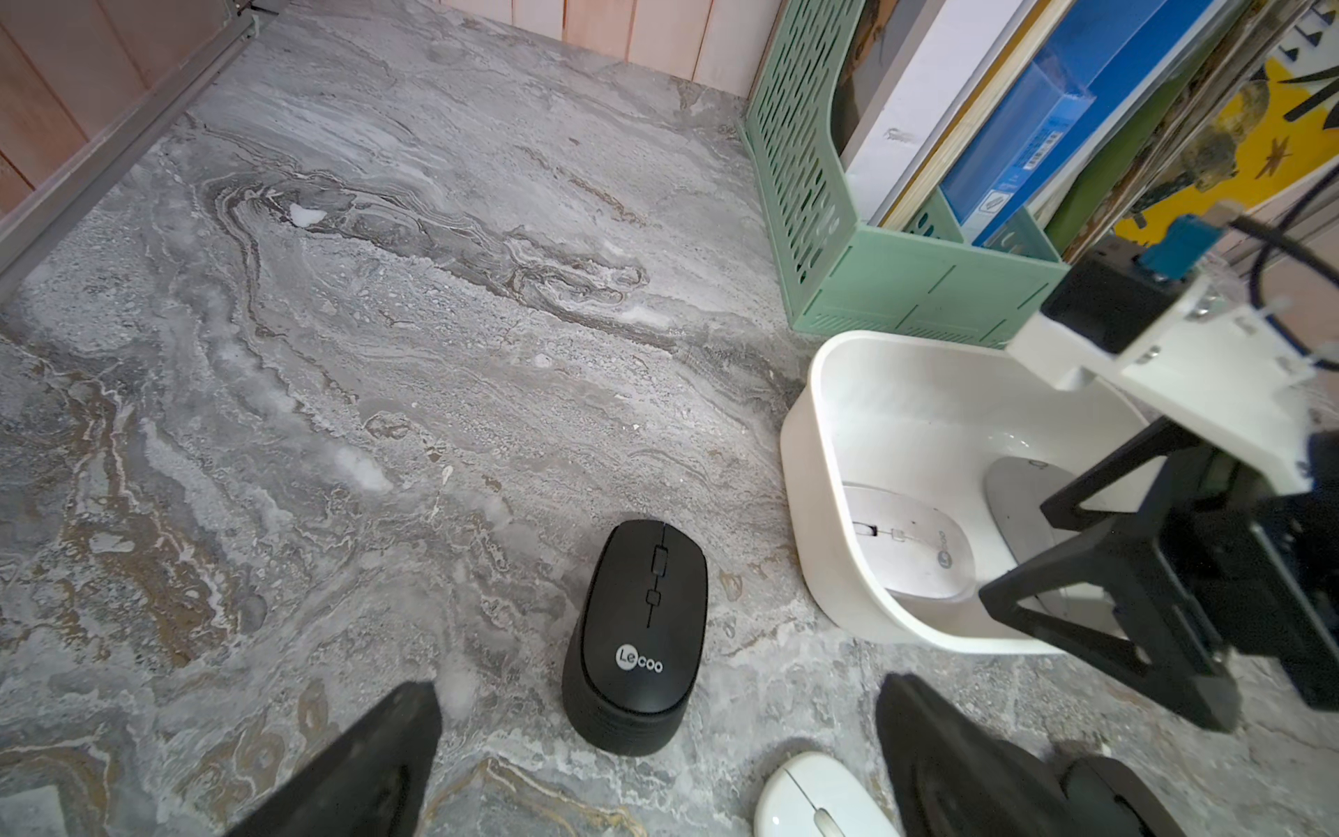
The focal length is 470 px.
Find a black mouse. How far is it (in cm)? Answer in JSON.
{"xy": [634, 649], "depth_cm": 19.7}
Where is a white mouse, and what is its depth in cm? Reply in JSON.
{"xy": [816, 800], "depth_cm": 19.8}
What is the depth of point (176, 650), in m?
0.186
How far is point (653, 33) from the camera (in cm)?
45.7
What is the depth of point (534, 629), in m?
0.220
